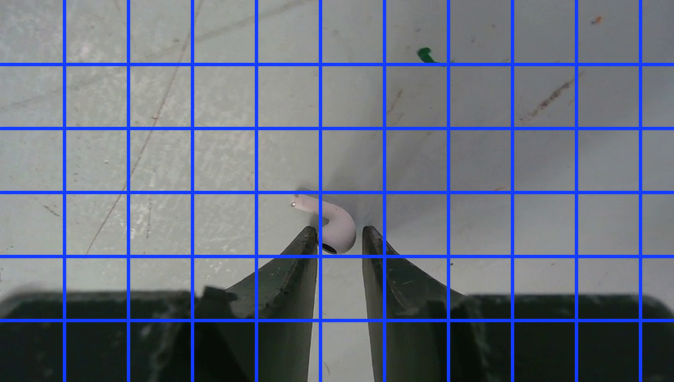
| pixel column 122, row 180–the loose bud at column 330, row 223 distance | 84 mm |
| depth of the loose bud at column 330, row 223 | 146 mm |
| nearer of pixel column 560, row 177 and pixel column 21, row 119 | Pixel column 21, row 119 |
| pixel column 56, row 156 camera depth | 126 mm |
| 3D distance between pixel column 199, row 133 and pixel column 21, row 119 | 61 mm |
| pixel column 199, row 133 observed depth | 123 mm |
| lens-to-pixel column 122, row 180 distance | 133 mm |
